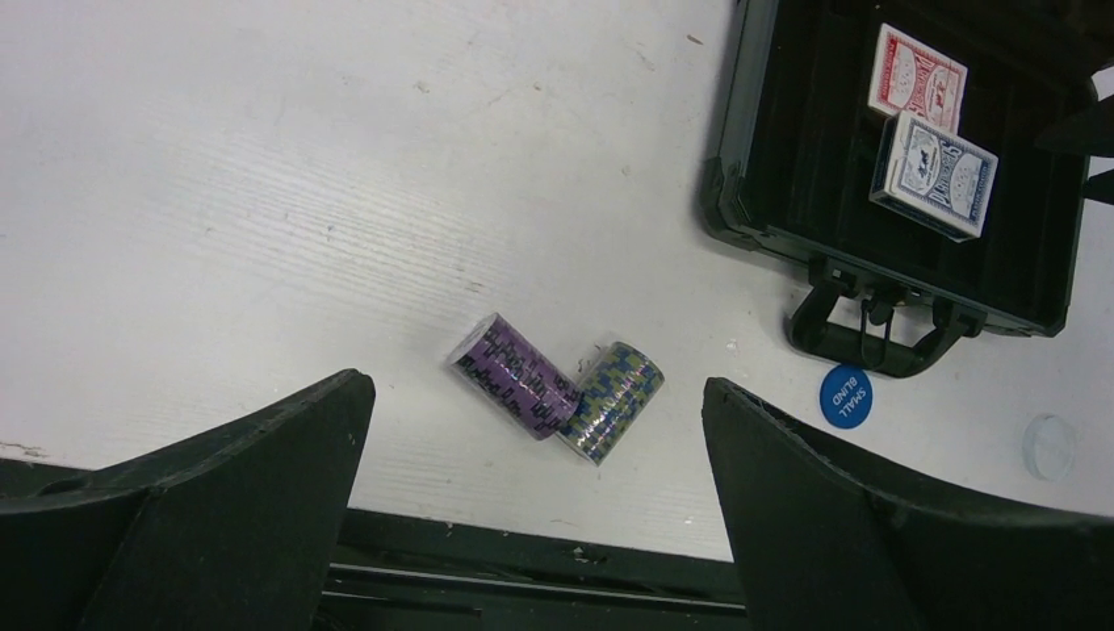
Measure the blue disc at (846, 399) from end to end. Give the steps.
Physical span ≈ 4.7 cm
Opposite edges: (846, 366), (846, 427)
Span in the image = 427 - 366 = 61 px
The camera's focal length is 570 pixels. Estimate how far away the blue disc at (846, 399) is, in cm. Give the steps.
Distance from the camera = focal length · physical span / span in the image = 570 · 4.7 / 61 = 43.9 cm
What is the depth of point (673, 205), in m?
0.385
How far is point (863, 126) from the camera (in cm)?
40.9
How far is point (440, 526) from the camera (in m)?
0.335
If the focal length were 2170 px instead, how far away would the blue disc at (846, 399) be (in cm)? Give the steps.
Distance from the camera = focal length · physical span / span in the image = 2170 · 4.7 / 61 = 167.2 cm
